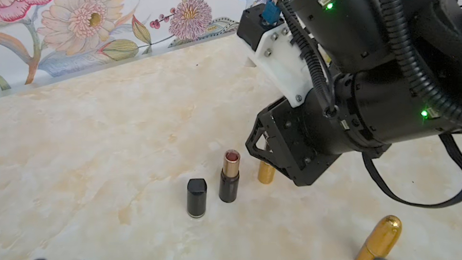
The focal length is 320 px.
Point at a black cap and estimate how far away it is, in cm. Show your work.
Pixel: (197, 184)
Opposite edges: (196, 178), (196, 217)
Size in the image = 217 - 178 = 39 px
True size ≈ 4.2 cm
Distance from the camera = focal length × true size / size in the image = 320 × 4.2 / 39 = 34.5 cm
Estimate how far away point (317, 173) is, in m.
0.27
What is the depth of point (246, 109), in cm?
47.6
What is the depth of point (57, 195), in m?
0.35
